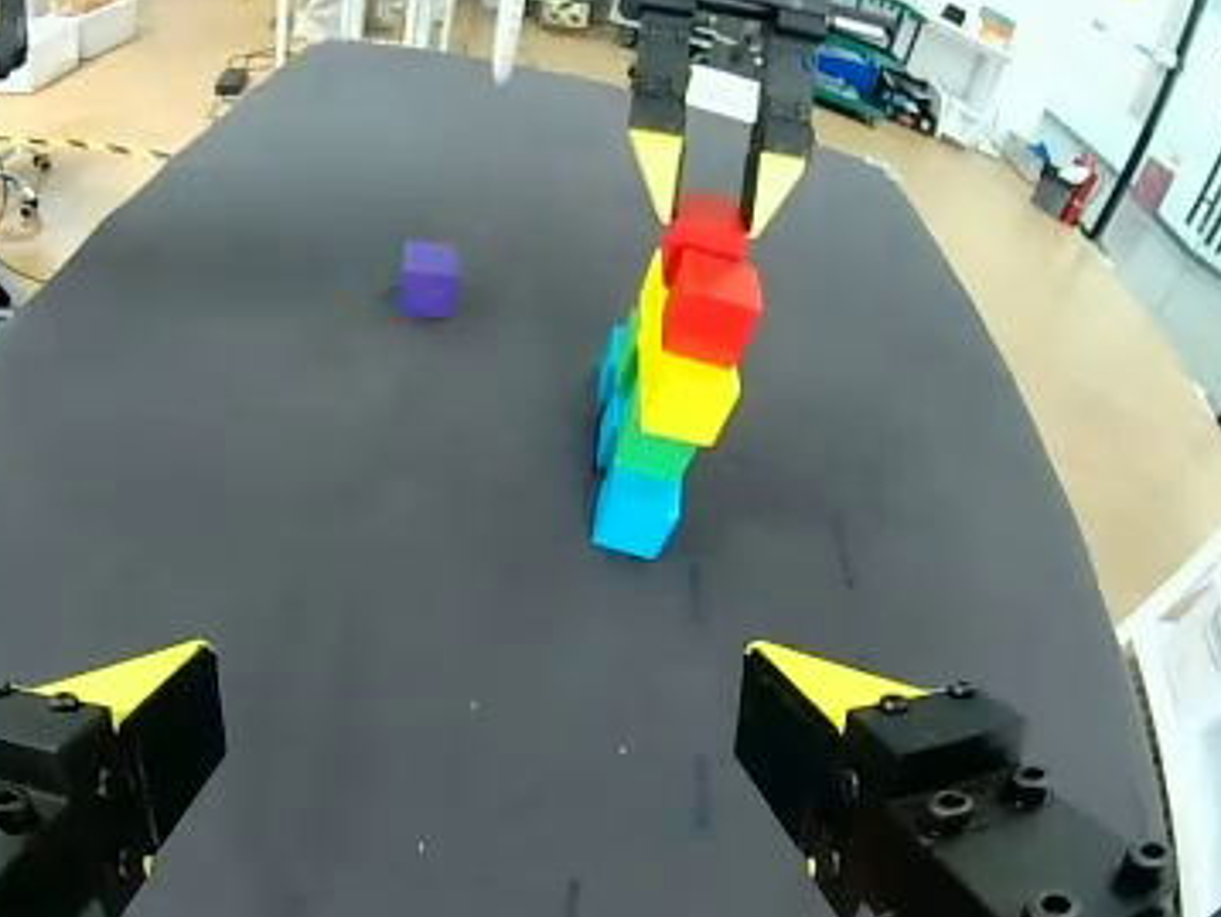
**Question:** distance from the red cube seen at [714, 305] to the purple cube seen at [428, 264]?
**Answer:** Estimated: 18.3 centimetres.

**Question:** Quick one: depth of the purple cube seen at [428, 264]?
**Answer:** Roughly 38.4 centimetres.

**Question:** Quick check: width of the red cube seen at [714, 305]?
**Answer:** Looks like 3.5 centimetres.

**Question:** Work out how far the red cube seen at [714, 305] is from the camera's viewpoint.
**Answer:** Roughly 25.0 centimetres.

